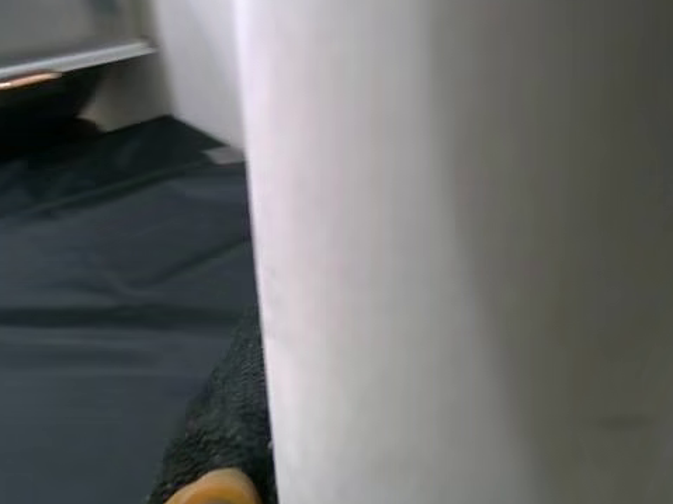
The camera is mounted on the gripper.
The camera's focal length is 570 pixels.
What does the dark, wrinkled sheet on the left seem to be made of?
It seems to be made of thin plastic or a smooth fabric.
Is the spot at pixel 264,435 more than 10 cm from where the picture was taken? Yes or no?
no
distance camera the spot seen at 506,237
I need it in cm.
4.7 cm
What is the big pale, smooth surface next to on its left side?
It is next to a dark, wrinkled sheet.
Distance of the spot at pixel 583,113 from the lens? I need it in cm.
4.3 cm
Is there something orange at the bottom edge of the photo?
Yes, there is.
